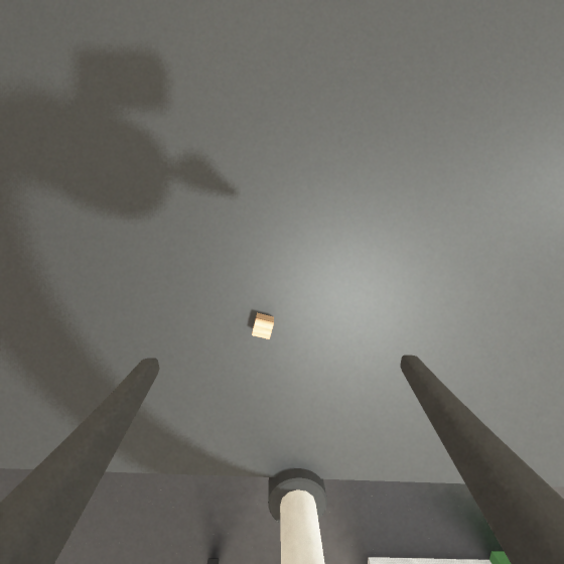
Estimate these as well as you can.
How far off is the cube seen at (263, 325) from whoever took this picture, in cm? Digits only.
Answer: 36.5
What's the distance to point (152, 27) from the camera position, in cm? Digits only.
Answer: 32.0
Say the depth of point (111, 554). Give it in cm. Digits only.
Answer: 125.4
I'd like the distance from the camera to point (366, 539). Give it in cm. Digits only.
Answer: 127.4
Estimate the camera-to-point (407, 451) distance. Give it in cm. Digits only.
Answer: 43.5
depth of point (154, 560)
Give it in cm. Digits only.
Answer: 126.6
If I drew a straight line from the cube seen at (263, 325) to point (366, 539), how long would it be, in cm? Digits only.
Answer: 148.7
